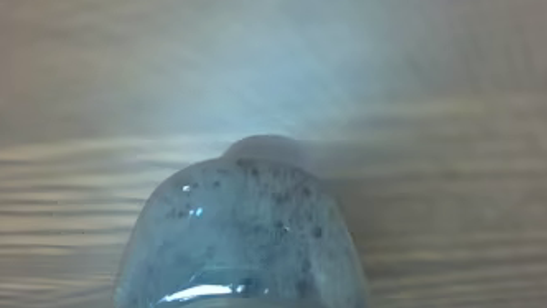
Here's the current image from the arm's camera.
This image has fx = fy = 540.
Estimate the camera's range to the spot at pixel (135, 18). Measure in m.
Estimated at 0.256 m.
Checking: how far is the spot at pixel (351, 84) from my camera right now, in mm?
Roughly 250 mm from the viewpoint.
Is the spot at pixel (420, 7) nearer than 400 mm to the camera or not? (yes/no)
Yes
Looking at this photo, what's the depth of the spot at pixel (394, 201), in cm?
About 25.0 cm.
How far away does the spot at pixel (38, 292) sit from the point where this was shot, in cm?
I'd estimate 26.0 cm.
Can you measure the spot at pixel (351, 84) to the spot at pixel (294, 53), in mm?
Roughly 30 mm in a straight line.
